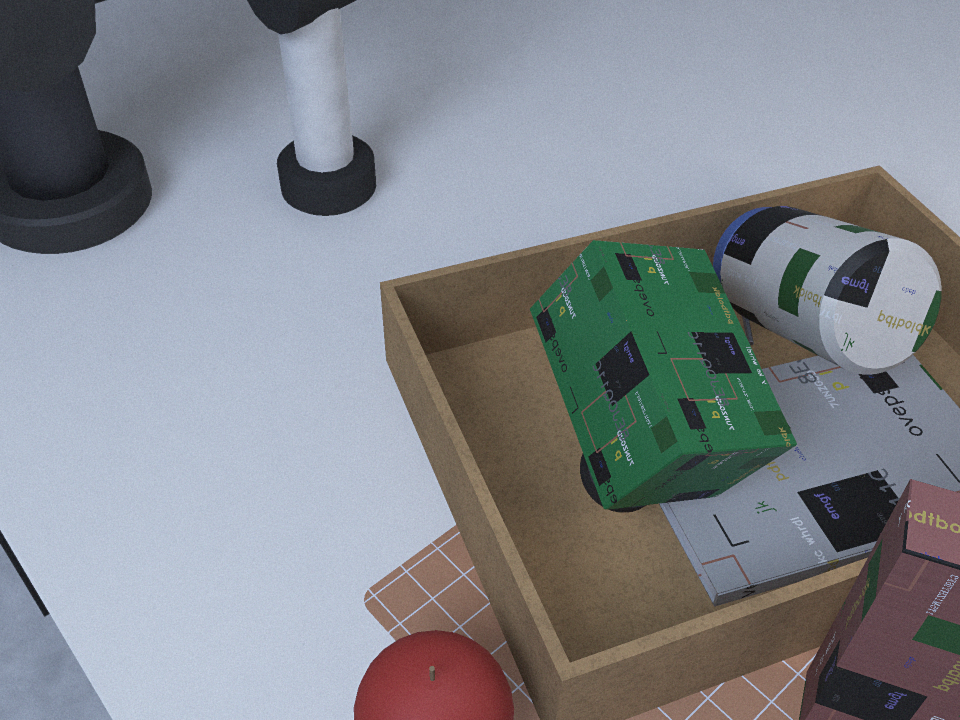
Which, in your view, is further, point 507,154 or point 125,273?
point 507,154

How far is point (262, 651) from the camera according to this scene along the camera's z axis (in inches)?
21.80

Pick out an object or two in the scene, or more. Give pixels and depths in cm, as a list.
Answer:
- jar [830,286]: 58.8 cm

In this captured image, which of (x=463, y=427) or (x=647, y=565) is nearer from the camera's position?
(x=647, y=565)

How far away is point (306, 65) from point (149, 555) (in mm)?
378

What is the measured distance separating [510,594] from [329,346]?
0.898ft

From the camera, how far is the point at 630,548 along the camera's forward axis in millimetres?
599

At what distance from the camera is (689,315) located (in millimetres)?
566

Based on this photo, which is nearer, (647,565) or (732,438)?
(732,438)

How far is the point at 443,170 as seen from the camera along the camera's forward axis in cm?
87.7

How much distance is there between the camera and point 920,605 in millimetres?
414

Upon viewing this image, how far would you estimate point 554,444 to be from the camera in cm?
65.4

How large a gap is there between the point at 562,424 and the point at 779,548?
0.16 m

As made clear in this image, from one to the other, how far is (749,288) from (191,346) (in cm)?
40.0

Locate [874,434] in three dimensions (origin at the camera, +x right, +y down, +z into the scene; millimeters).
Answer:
(259, 49, 646)

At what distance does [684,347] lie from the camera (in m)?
0.55

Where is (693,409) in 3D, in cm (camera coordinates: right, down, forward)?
(11.4, 2.6, 52.4)

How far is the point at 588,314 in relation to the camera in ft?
1.85
